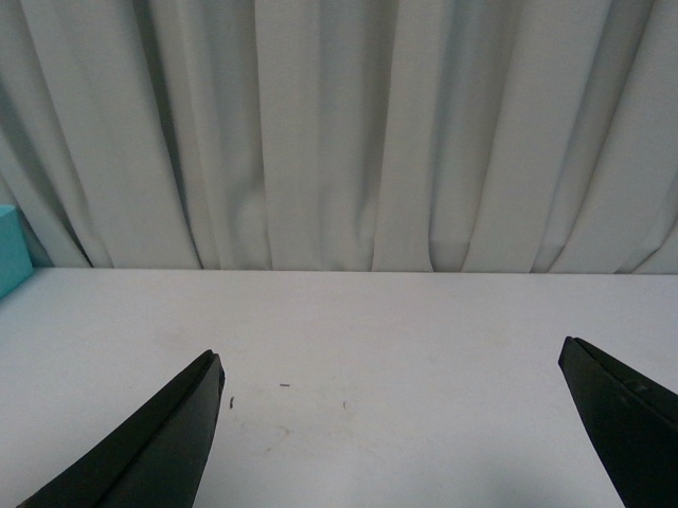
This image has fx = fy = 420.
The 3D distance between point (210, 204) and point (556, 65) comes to 0.397 metres.
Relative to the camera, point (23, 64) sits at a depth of 0.425 metres.
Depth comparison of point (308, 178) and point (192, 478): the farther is point (308, 178).
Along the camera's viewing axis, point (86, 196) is 0.512 metres out.
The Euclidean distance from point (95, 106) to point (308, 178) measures 0.236 metres.
